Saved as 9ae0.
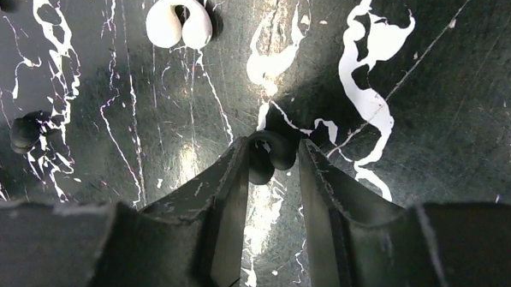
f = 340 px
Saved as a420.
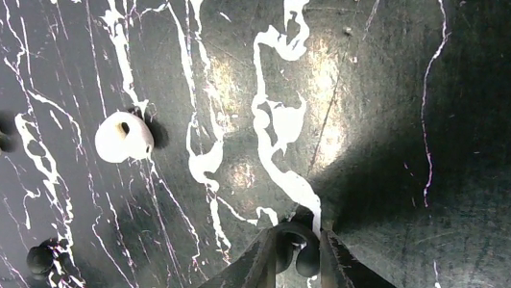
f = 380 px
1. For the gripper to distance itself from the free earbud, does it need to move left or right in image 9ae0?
right
